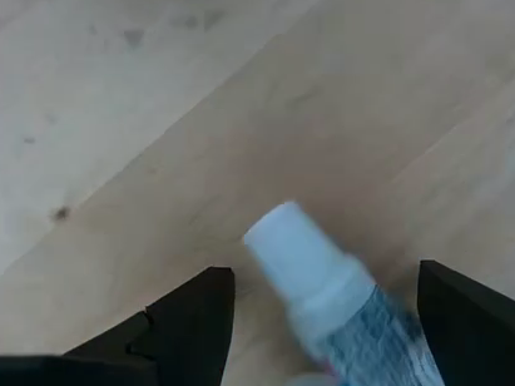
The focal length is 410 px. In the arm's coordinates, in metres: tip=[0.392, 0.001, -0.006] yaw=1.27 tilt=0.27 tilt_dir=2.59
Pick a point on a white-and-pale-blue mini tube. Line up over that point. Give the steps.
White-and-pale-blue mini tube: at (321, 292)
Where the gripper would land: (325, 274)
Offset right in the image ≈ -0.002 m
Offset up in the image ≈ -0.003 m
Image right, in the arm's axes = (cos(yaw), sin(yaw)) = (cos(1.27), sin(1.27)) = (0.296, 0.955)
Image up, in the arm's axes = (-sin(yaw), cos(yaw)) = (-0.955, 0.296)
Move = offset right × image right + offset up × image up = -0.002 × (0.296, 0.955) + (-0.003) × (-0.955, 0.296) = (0.002, -0.003) m
Target = tip + move = (0.392, 0.001) + (0.002, -0.003) = (0.394, -0.002) m
Length of the move = √(0.002² + (-0.003)²) = 0.004 m
Already lined up (within 0.02 m)? 0.004 < 0.02, so yes
